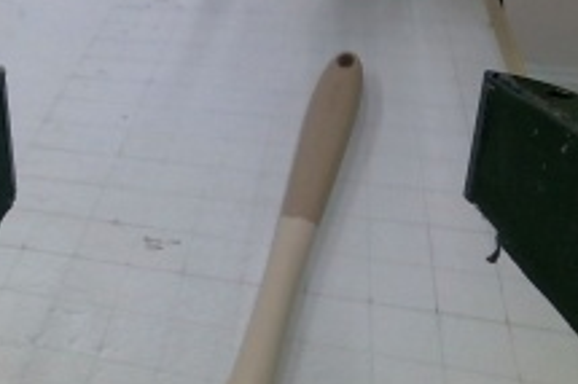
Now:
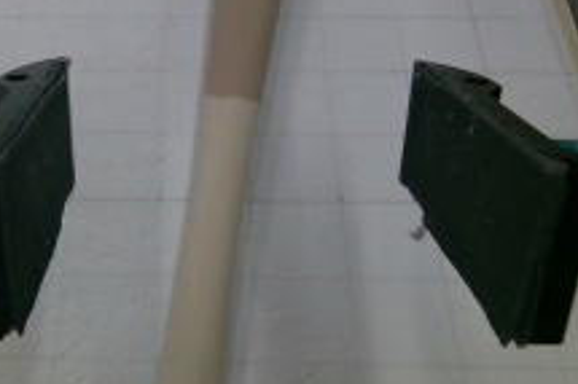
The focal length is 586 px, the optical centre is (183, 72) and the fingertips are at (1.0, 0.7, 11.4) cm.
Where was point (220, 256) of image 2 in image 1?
[278, 321]
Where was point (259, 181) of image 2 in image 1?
[313, 280]
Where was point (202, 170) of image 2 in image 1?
[273, 264]
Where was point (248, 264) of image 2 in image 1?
[300, 333]
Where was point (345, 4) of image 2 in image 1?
[387, 177]
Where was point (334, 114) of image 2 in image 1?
[372, 245]
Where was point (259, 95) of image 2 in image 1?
[317, 221]
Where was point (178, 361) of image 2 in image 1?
out of view
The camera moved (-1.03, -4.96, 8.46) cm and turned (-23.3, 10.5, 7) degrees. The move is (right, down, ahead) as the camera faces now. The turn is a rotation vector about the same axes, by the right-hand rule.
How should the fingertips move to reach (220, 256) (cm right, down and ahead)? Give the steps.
Match in image 1: (278, 321)
Lens distortion: small
With the camera's turn undone = (278, 321) rotated by (23.3, -10.5, -7) degrees = (179, 62)
Disparity in y = 62 − 256 = -194 px
Pixels from centre = 62 − 72 = -10 px
Depth = (focal length × move down − pixels from centre × move ahead) / disparity = (586 × (-4.96) − (-10) × 8.46) / (-194) = (-2906.56 − (-84.6)) / (-194) = -2821.96 / (-194) = 14.5 cm
Right of the camera = (x − centre x) × depth / focal length = (220 − 183) × 14.5 / 586 = 0.9 cm
Down from the camera = (y − centre y) × depth / focal length = (256 − 72) × 14.5 / 586 = 4.6 cm
From the fingertips = (right, down, depth) − fingertips = (0.9, 4.6, 14.5) − (1.0, 0.7, 11.4) = (-0.1, 3.9, 3.1) cm
Between the fingers? no
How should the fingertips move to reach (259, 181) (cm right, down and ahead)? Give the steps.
Match in image 1: (313, 280)
Lens distortion: small
With the camera's turn undone = (313, 280) rotated by (23.3, -10.5, -7) degrees = (207, 22)
Disparity in y = 22 − 181 = -159 px
Pixels from centre = 22 − 72 = -50 px
Depth = (focal length × move down − pixels from centre × move ahead) / disparity = (586 × (-4.96) − (-50) × 8.46) / (-159) = (-2906.56 − (-423)) / (-159) = -2483.56 / (-159) = 15.6 cm
Right of the camera = (x − centre x) × depth / focal length = (259 − 183) × 15.6 / 586 = 2.0 cm
Down from the camera = (y − centre y) × depth / focal length = (181 − 72) × 15.6 / 586 = 2.9 cm
From the fingertips = (right, down, depth) − fingertips = (2.0, 2.9, 15.6) − (1.0, 0.7, 11.4) = (1.0, 2.2, 4.2) cm
Between the fingers? no
